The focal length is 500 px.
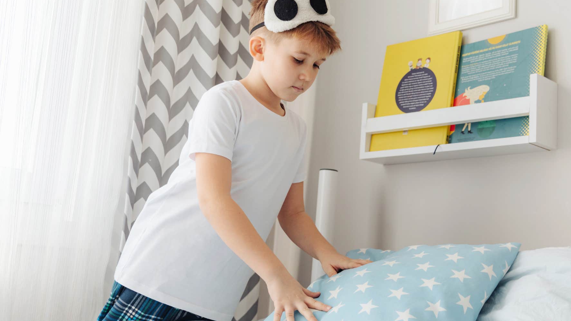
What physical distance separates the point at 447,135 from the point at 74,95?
0.99 metres

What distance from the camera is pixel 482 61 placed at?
137 cm

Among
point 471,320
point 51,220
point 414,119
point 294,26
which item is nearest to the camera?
point 471,320

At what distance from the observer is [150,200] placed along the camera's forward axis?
103cm

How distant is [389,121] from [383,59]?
28 cm

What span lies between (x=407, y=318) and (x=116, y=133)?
0.94 meters

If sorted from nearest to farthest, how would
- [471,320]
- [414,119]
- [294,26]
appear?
1. [471,320]
2. [294,26]
3. [414,119]

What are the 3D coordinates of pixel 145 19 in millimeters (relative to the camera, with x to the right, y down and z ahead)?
(-399, -401, 1402)

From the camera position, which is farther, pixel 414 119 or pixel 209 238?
pixel 414 119

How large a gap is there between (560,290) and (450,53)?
2.75 ft

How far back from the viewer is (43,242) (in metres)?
1.17

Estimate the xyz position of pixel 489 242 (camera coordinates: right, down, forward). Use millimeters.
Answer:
(543, 218, 1333)

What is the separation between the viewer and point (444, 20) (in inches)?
59.2

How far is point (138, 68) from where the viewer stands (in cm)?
139

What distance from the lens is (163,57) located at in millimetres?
1452

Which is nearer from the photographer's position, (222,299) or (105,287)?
(222,299)

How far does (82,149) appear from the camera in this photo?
126 centimetres

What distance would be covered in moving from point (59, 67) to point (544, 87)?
3.89 feet

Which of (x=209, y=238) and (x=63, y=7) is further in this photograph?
(x=63, y=7)

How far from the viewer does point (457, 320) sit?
0.72 m

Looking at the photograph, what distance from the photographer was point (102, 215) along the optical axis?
4.24 ft

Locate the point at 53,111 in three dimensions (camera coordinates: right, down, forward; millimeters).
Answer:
(-560, -119, 1190)

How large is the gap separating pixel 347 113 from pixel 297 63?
2.48 feet
